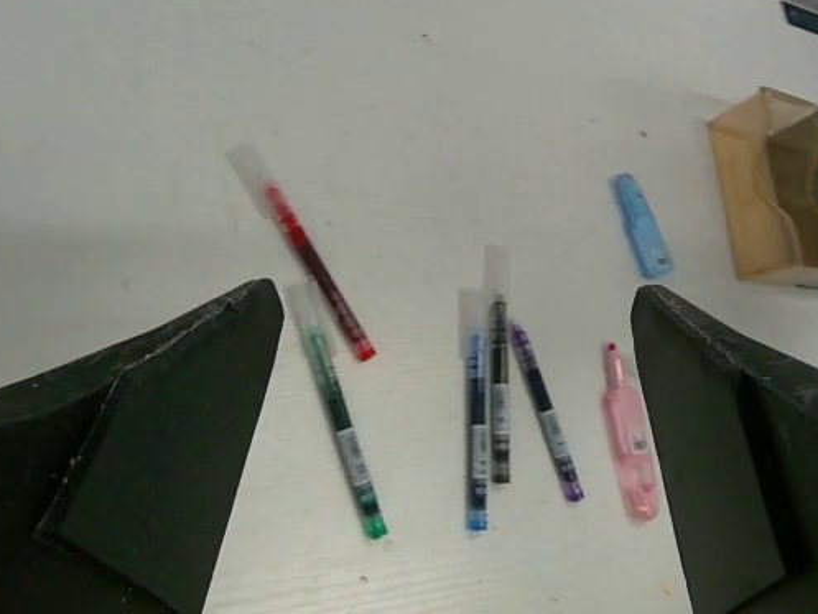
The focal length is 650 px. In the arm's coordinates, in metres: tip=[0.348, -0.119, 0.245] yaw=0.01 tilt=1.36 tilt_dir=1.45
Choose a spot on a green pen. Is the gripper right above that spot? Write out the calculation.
Green pen: pixel (303, 302)
Going straight down, the gripper lands at: (237, 419)
Gap right in the image ≈ 0.026 m
Gap up in the image ≈ 0.065 m
Image right, in the arm's axes = (cos(yaw), sin(yaw)) = (cos(0.01), sin(0.01)) = (1.000, 0.010)
Image up, in the arm's axes = (-sin(yaw), cos(yaw)) = (-0.010, 1.000)
Move = gap right · image right + gap up · image up = 0.026 · (1.000, 0.010) + 0.065 · (-0.010, 1.000) = (0.025, 0.065) m
Target = tip + move = (0.348, -0.119) + (0.025, 0.065) = (0.373, -0.054) m
Length of the move = √(0.025² + 0.065²) = 0.070 m
Lined up (within 0.02 m)? 0.070 ≥ 0.02, so no
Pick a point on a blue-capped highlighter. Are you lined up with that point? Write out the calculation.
Blue-capped highlighter: pixel (641, 226)
Going straight down, the gripper lands at: (237, 419)
Gap right in the image ≈ 0.272 m
Gap up in the image ≈ 0.162 m
Image right, in the arm's axes = (cos(yaw), sin(yaw)) = (cos(0.01), sin(0.01)) = (1.000, 0.010)
Image up, in the arm's axes = (-sin(yaw), cos(yaw)) = (-0.010, 1.000)
Move = gap right · image right + gap up · image up = 0.272 · (1.000, 0.010) + 0.162 · (-0.010, 1.000) = (0.270, 0.165) m
Target = tip + move = (0.348, -0.119) + (0.270, 0.165) = (0.618, 0.046) m
Length of the move = √(0.270² + 0.165²) = 0.316 m
Lined up (within 0.02 m)? 0.316 ≥ 0.02, so no
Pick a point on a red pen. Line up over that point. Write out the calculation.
Red pen: pixel (246, 160)
Going straight down, the gripper lands at: (237, 419)
Gap right in the image ≈ -0.019 m
Gap up in the image ≈ 0.142 m
Image right, in the arm's axes = (cos(yaw), sin(yaw)) = (cos(0.01), sin(0.01)) = (1.000, 0.010)
Image up, in the arm's axes = (-sin(yaw), cos(yaw)) = (-0.010, 1.000)
Move = gap right · image right + gap up · image up = -0.019 · (1.000, 0.010) + 0.142 · (-0.010, 1.000) = (-0.020, 0.142) m
Target = tip + move = (0.348, -0.119) + (-0.020, 0.142) = (0.328, 0.023) m
Length of the move = √((-0.020)² + 0.142²) = 0.143 m
Lined up before moving (within 0.02 m)? 0.143 ≥ 0.02, so no
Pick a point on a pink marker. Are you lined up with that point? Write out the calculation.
Pink marker: pixel (622, 404)
Going straight down, the gripper lands at: (237, 419)
Gap right in the image ≈ 0.247 m
Gap up in the image ≈ 0.028 m
Image right, in the arm's axes = (cos(yaw), sin(yaw)) = (cos(0.01), sin(0.01)) = (1.000, 0.010)
Image up, in the arm's axes = (-sin(yaw), cos(yaw)) = (-0.010, 1.000)
Move = gap right · image right + gap up · image up = 0.247 · (1.000, 0.010) + 0.028 · (-0.010, 1.000) = (0.247, 0.030) m
Target = tip + move = (0.348, -0.119) + (0.247, 0.030) = (0.595, -0.089) m
Length of the move = √(0.247² + 0.030²) = 0.249 m
Lined up (within 0.02 m)? 0.249 ≥ 0.02, so no
